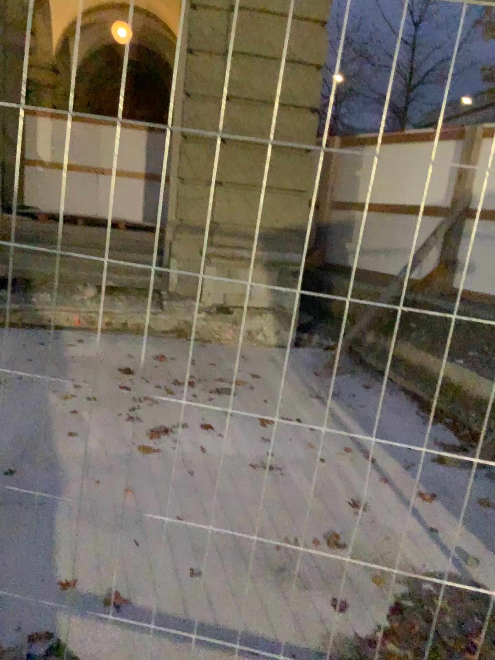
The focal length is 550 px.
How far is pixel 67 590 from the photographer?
2191mm

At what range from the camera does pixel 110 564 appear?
94.0 inches

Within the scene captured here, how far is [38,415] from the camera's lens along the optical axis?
13.0 ft

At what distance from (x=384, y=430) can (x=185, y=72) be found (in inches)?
165

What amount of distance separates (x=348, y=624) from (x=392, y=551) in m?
0.65

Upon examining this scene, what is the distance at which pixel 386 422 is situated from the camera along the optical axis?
195 inches

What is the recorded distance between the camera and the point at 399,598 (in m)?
2.41

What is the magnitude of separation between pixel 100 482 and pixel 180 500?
0.48 metres

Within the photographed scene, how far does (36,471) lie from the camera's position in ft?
10.3

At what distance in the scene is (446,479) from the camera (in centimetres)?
373

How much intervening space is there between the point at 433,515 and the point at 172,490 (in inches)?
59.9

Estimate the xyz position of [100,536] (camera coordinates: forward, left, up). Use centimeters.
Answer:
(258, 69, -101)

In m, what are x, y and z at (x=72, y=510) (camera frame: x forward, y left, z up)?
(2.77, 0.88, -0.95)

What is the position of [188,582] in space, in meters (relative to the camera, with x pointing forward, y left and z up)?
(2.34, 0.25, -1.11)

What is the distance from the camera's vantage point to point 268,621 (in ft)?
7.13

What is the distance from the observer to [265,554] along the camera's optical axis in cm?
261
